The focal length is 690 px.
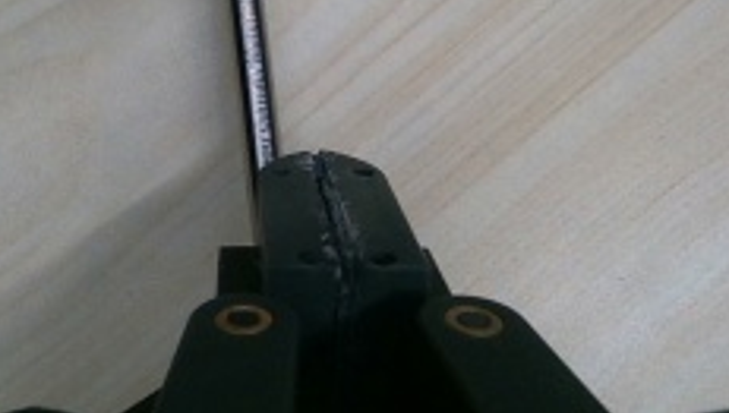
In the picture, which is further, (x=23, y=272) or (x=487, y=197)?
(x=487, y=197)

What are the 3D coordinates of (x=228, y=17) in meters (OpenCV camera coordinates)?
(-0.027, -0.037, 0.131)

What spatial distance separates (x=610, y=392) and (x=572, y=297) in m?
0.018

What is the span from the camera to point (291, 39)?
5.24 inches

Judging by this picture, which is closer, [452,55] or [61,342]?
[61,342]

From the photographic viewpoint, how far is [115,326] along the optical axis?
0.117 meters

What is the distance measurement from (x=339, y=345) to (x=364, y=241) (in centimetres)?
1.3

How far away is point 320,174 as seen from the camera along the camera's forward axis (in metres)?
0.098

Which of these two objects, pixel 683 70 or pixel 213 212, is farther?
pixel 683 70

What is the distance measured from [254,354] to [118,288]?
6.1cm

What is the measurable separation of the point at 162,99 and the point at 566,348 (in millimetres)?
88

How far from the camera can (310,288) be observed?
7.8 centimetres

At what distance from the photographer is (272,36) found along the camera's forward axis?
5.21 inches

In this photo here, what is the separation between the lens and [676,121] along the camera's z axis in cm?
14.9

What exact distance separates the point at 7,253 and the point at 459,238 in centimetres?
8.3

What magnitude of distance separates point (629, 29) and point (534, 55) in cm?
2.2

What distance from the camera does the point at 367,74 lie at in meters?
0.135

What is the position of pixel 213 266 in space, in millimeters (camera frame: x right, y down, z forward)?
(-27, 11, 122)

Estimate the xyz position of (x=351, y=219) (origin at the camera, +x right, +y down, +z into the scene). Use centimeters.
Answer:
(-0.2, 0.2, 8.8)

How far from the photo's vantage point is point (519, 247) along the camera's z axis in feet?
0.448

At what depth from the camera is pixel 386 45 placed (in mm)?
137
